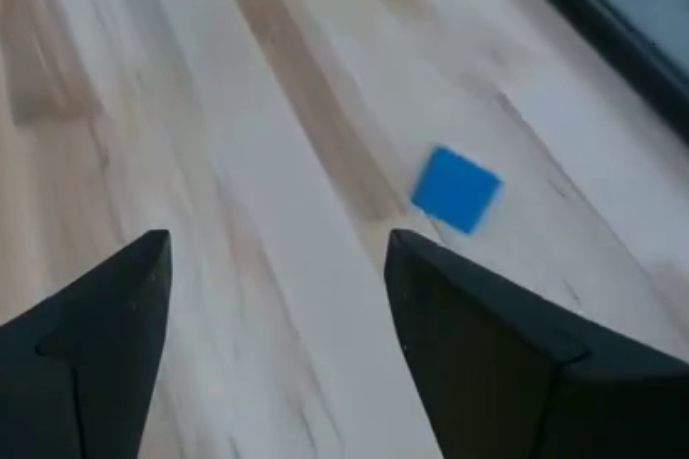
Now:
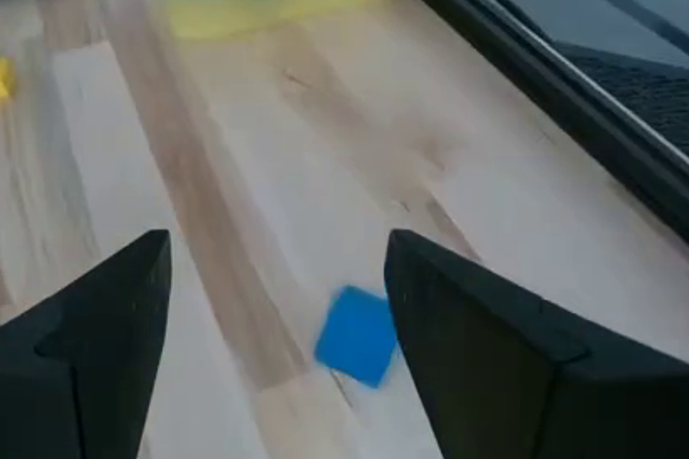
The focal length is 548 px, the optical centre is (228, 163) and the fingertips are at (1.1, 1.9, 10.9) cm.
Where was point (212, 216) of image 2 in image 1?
[303, 72]
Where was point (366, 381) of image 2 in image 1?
[458, 227]
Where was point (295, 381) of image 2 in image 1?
[396, 218]
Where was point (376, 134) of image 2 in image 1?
[449, 33]
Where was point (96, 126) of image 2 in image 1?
out of view
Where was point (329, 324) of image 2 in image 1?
[425, 176]
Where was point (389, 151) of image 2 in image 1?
[462, 49]
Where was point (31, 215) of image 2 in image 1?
[117, 41]
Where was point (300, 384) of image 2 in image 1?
[401, 221]
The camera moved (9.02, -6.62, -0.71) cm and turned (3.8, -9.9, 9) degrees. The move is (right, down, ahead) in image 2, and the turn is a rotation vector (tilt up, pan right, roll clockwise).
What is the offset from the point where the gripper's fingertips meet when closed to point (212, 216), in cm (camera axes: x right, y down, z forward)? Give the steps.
In image 1: (303, 72)
Lens distortion: small
Corrected for the turn = (303, 72) rotated by (-3.8, 9.9, -9) degrees = (388, 88)
Shift in x = 388 − 212 = 176 px
Pixels from centre = 388 − 228 = 160 px
Depth = (focal length × move right − pixels from centre × move ahead) ÷ shift = (548 × 9.02 − 160 × (-0.71)) ÷ 176 = (4942.96 − (-113.6)) ÷ 176 = 5056.56 ÷ 176 = 28.7 cm
Right of the camera = (x − centre x) × depth ÷ focal length = (212 − 228) × 28.7 ÷ 548 = -0.8 cm
Down from the camera = (y − centre y) × depth ÷ focal length = (216 − 163) × 28.7 ÷ 548 = 2.8 cm
From the fingertips = (right, down, depth) − fingertips = (-0.8, 2.8, 28.7) − (1.1, 1.9, 10.9) = (-1.9, 0.9, 17.8) cm
If I closed now, would that point be between the fingertips? no
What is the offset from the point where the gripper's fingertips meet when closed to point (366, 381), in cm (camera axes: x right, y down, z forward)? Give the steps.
In image 1: (458, 227)
Lens distortion: small
Corrected for the turn = (458, 227) rotated by (-3.8, 9.9, -9) degrees = (593, 223)
Shift in x = 593 − 366 = 227 px
Pixels from centre = 593 − 228 = 365 px
Depth = (focal length × move right − pixels from centre × move ahead) ÷ shift = (548 × 9.02 − 365 × (-0.71)) ÷ 227 = (4942.96 − (-259.15)) ÷ 227 = 5202.11 ÷ 227 = 22.9 cm
Right of the camera = (x − centre x) × depth ÷ focal length = (366 − 228) × 22.9 ÷ 548 = 5.8 cm
Down from the camera = (y − centre y) × depth ÷ focal length = (381 − 163) × 22.9 ÷ 548 = 9.1 cm
From the fingertips = (right, down, depth) − fingertips = (5.8, 9.1, 22.9) − (1.1, 1.9, 10.9) = (4.7, 7.2, 12.0) cm
If I closed now, would that point be between the fingertips? no
